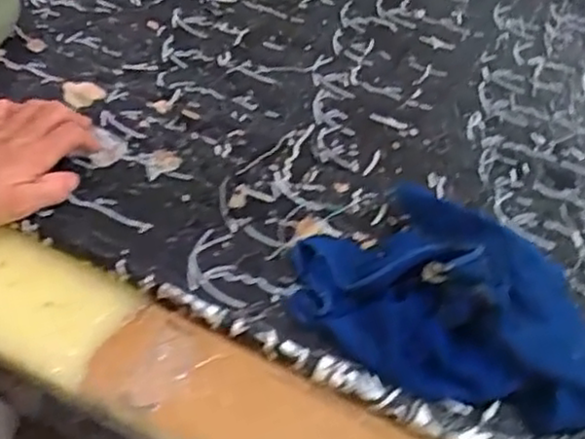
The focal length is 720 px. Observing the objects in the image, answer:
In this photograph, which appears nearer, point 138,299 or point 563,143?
point 138,299

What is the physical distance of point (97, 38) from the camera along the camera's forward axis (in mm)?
668

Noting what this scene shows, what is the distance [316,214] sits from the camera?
0.537 metres

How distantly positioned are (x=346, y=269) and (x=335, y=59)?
265mm

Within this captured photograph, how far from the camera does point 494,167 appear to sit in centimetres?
60.1

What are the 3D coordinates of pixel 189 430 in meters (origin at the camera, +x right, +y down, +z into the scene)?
(-0.062, 0.126, 0.427)

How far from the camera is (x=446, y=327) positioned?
44.8 cm

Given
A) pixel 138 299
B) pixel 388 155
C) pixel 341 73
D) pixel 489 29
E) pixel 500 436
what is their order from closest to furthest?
pixel 500 436 < pixel 138 299 < pixel 388 155 < pixel 341 73 < pixel 489 29

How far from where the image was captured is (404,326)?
0.448 meters

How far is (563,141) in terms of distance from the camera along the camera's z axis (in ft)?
2.079

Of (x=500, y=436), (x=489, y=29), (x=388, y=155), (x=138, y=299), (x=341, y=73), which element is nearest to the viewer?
(x=500, y=436)

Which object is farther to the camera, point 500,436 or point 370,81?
point 370,81

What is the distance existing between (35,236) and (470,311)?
29.9cm

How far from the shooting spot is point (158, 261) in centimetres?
48.3

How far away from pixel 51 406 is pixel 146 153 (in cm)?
20.5

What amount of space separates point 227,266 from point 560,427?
0.232 meters

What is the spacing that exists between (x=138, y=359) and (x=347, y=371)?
0.131 m

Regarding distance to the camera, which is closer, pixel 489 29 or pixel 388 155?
pixel 388 155

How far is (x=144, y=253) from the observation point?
1.604ft

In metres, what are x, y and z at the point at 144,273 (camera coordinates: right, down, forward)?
(-0.100, 0.036, 0.478)

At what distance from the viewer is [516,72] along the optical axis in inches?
27.55

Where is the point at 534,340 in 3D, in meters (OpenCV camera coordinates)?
(0.144, 0.072, 0.432)

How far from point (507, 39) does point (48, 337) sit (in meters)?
0.541
